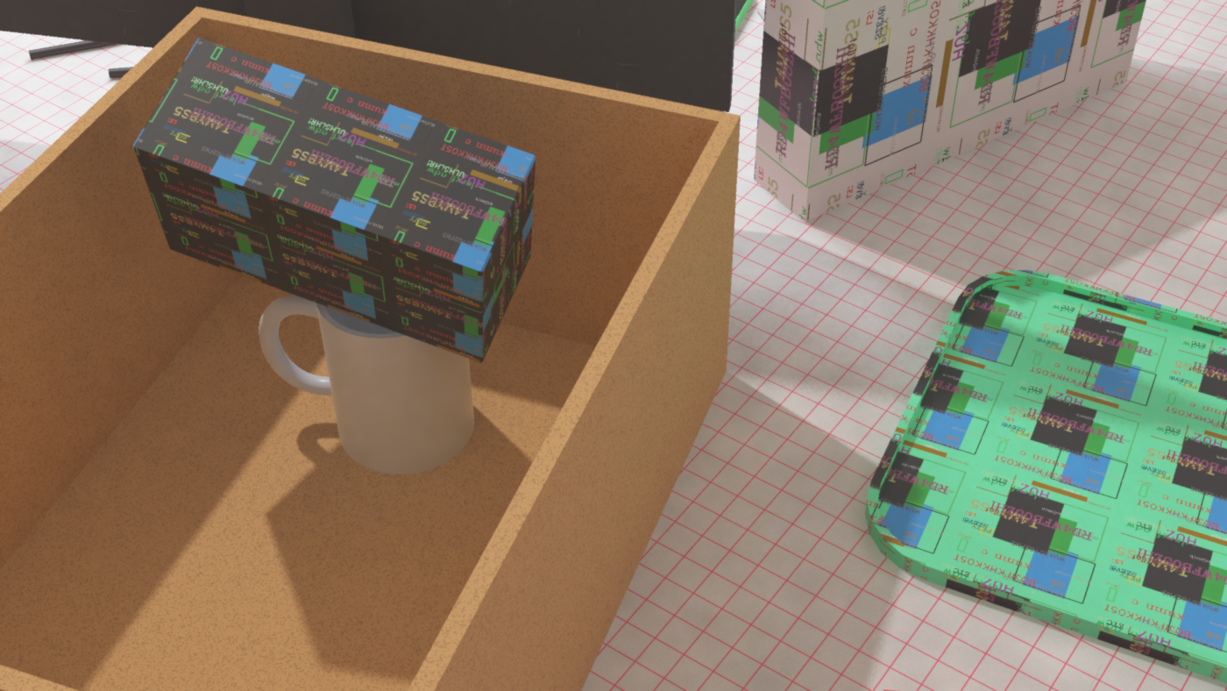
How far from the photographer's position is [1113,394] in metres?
0.87

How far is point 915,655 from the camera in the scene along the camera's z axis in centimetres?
75.0

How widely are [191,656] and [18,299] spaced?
18.5 cm

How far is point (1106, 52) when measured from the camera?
1062mm

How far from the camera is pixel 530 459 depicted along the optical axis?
839mm

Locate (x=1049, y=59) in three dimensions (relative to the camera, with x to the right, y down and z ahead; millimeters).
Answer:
(279, -183, 1031)

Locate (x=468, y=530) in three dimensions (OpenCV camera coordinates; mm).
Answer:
(-72, 92, 804)

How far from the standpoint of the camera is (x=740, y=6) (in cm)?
115.7

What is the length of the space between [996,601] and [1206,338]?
0.24m

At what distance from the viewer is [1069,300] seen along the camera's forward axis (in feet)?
3.04

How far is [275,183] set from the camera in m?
0.70

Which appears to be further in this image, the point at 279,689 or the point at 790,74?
the point at 790,74

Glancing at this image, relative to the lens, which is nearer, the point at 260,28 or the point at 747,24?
the point at 260,28

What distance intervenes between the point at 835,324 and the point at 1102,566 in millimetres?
212

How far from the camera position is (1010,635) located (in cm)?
75.8

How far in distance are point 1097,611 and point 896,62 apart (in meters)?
0.35

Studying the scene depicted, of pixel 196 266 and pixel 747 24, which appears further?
pixel 747 24
